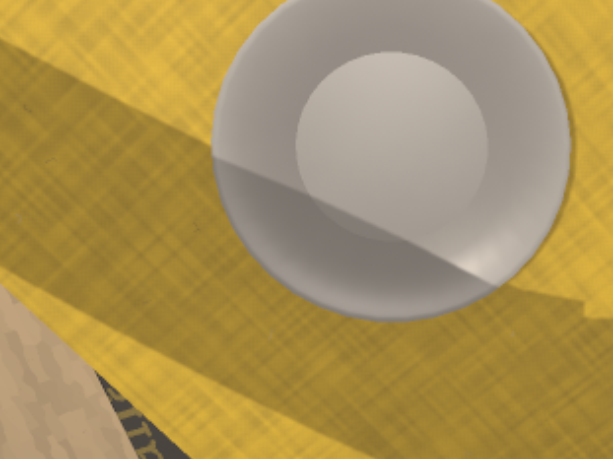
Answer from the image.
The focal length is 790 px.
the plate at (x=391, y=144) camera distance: 32.9 centimeters
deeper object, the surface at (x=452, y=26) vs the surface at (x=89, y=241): the surface at (x=89, y=241)
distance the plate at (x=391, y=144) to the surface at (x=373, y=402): 12.4 centimeters
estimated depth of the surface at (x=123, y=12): 33.3 centimeters
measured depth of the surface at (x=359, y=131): 32.9 centimeters
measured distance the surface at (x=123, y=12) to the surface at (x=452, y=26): 13.4 centimeters
